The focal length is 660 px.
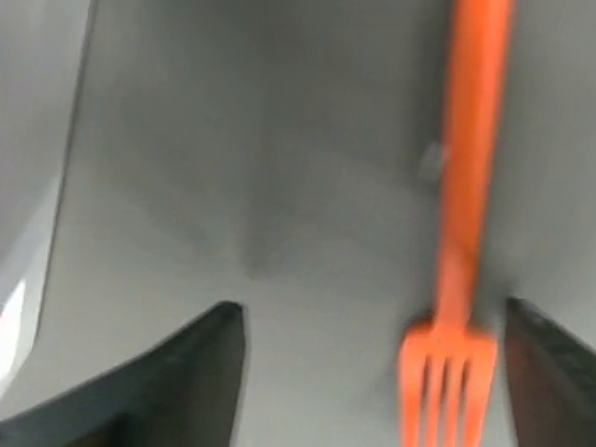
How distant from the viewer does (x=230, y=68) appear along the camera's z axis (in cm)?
12.7

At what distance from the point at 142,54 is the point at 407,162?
55 mm

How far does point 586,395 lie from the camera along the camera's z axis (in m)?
0.087

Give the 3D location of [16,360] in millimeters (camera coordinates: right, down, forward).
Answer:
(-80, 39, 196)

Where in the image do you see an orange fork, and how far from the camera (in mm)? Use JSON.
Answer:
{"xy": [468, 164], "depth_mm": 124}

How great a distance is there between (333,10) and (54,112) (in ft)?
0.184

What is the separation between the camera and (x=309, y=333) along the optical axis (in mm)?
167

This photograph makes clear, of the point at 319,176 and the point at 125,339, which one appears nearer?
the point at 319,176

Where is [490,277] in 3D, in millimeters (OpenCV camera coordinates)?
(43, 12, 144)

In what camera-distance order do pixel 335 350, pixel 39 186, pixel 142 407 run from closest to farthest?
pixel 142 407 → pixel 39 186 → pixel 335 350

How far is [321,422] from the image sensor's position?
0.191 m

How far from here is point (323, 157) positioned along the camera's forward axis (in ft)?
0.440

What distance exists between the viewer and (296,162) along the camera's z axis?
0.136m

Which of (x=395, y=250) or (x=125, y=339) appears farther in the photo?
(x=125, y=339)

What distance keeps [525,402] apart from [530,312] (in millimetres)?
18

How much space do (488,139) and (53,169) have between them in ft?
0.291

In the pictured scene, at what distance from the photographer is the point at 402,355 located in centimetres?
16.1

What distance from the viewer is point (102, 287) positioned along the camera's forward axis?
17.3 centimetres
